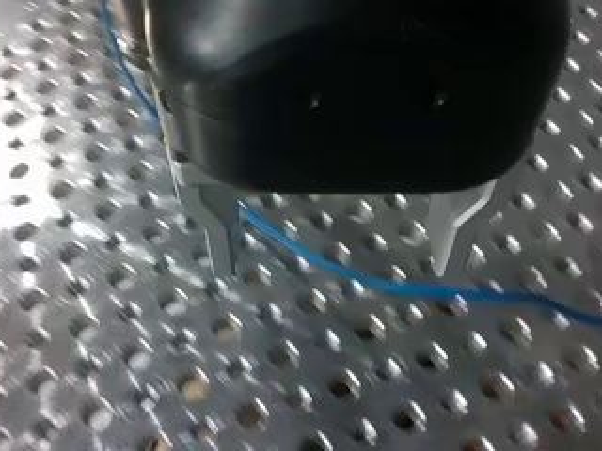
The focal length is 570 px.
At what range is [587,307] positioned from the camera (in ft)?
0.60

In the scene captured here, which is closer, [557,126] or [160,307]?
[160,307]

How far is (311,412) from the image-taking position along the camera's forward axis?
0.540 ft

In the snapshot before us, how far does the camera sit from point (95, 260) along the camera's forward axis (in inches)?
7.64

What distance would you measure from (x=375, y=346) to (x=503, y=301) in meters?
0.04

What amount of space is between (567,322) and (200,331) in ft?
0.38

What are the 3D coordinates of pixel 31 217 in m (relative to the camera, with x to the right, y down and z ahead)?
(-0.097, -0.003, 0.204)

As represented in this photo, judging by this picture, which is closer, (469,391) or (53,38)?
(469,391)

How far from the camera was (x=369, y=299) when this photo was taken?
7.28 inches

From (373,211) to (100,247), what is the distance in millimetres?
96

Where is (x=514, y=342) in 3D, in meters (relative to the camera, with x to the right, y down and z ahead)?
(0.066, 0.036, 0.177)

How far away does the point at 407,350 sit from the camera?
0.576ft

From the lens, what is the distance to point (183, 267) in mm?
192

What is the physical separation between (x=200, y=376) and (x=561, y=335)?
0.368ft

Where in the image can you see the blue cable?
(396,286)

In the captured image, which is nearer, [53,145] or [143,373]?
[143,373]

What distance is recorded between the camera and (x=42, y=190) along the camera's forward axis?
21.1 cm

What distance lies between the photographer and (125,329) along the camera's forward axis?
0.18 metres
